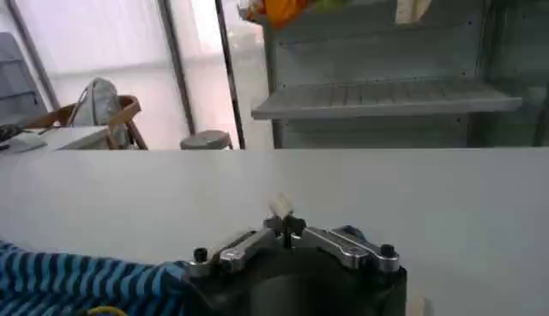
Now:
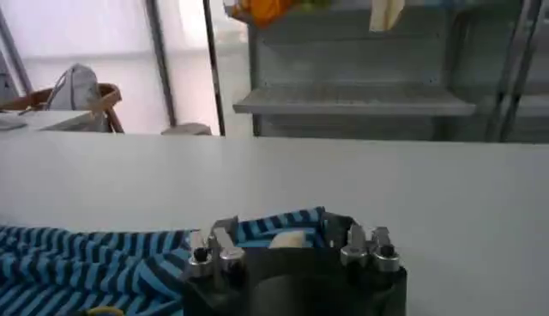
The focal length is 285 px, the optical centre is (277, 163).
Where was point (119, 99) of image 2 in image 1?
[139, 110]
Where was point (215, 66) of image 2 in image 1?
[231, 71]
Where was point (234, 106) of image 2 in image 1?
[252, 112]
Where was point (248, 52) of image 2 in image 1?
[264, 55]
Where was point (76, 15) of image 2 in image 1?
[96, 30]
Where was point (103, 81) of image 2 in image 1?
[123, 92]
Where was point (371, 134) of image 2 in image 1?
[399, 134]
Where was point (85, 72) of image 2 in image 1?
[105, 86]
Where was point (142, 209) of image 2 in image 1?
[153, 244]
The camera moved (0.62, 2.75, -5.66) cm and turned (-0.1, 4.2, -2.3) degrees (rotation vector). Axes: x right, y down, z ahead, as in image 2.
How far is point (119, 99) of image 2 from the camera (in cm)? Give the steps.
Match in image 1: (139, 110)
Lens distortion: small
With the camera's turn undone = (139, 110) rotated by (0.1, -4.2, 2.3) degrees = (115, 101)
Shift in x = 115 - 119 = -4 px, too small to triangulate
Depth by eye: about 159.6 cm
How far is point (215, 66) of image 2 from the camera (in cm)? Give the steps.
Match in image 1: (231, 71)
Lens distortion: small
With the camera's turn undone = (231, 71) rotated by (0.1, -4.2, 2.3) degrees = (213, 67)
Shift in x = 213 - 215 = -2 px, too small to triangulate
Depth by eye: about 101.8 cm
